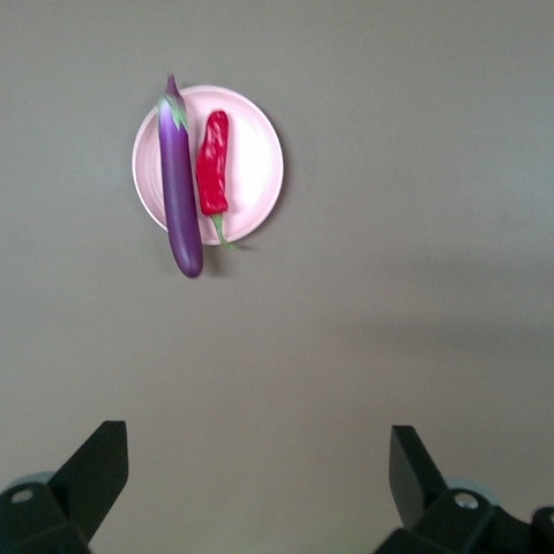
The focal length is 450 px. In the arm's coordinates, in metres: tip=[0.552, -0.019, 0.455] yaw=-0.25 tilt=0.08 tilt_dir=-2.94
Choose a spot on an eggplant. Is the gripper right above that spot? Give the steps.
Eggplant: pixel (180, 204)
Going straight down, the gripper lands at: (305, 285)
Error right in the image ≈ -0.149 m
Error up in the image ≈ 0.110 m
Image right, in the arm's axes = (cos(yaw), sin(yaw)) = (cos(-0.25), sin(-0.25)) = (0.969, -0.247)
Image up, in the arm's axes = (-sin(yaw), cos(yaw)) = (0.247, 0.969)
Move = error right × image right + error up × image up = -0.149 × (0.969, -0.247) + 0.110 × (0.247, 0.969) = (-0.117, 0.143) m
New position = tip + move = (0.552, -0.019) + (-0.117, 0.143) = (0.435, 0.124) m
Distance to move = √((-0.117)² + 0.143²) = 0.185 m
Lined up (within 0.02 m)? 0.185 ≥ 0.02, so no
